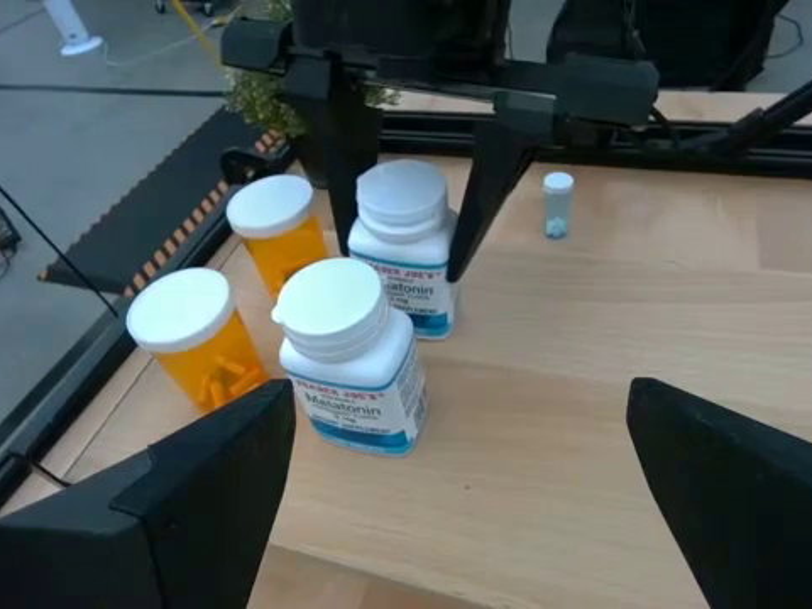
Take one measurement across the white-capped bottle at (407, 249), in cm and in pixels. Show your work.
Actual span ≈ 4.7 cm
Edge pixels: (349, 249), (449, 249)
Apparent span = 449 - 349 = 100 px
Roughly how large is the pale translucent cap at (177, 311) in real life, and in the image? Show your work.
Actual span ≈ 4.3 cm
Edge pixels: (129, 331), (228, 291)
Apparent span = sqrt((228 - 129)^2 + (331 - 291)^2) = 107 px
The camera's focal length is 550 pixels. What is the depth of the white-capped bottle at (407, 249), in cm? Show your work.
Depth = focal length * actual span / apparent span = 550 * 4.7 / 100 = 25.9 cm
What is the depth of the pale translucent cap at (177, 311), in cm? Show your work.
Depth = focal length * actual span / apparent span = 550 * 4.3 / 107 = 22.1 cm
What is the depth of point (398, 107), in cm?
76.8
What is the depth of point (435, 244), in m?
0.247
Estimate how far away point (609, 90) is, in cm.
18.8
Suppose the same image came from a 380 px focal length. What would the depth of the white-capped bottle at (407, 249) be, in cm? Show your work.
Depth = focal length * actual span / apparent span = 380 * 4.7 / 100 = 17.9 cm
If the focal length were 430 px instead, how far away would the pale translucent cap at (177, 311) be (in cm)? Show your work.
Depth = focal length * actual span / apparent span = 430 * 4.3 / 107 = 17.3 cm
